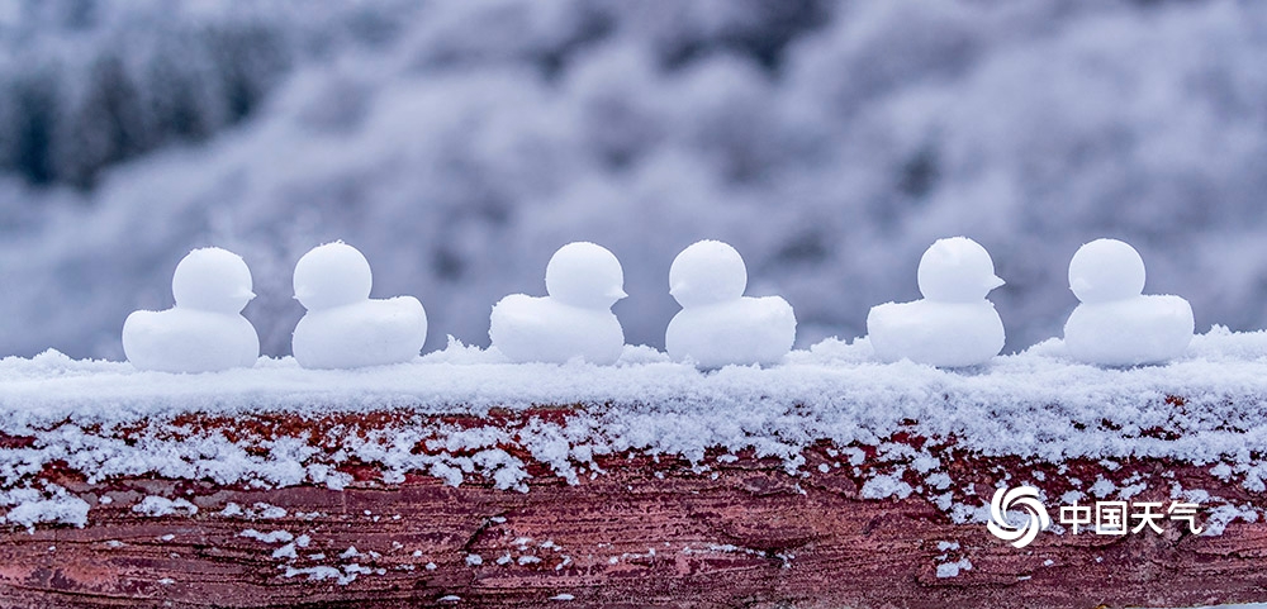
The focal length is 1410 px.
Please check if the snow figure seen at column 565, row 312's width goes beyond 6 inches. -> no
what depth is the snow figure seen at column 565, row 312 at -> about 79.3 centimetres
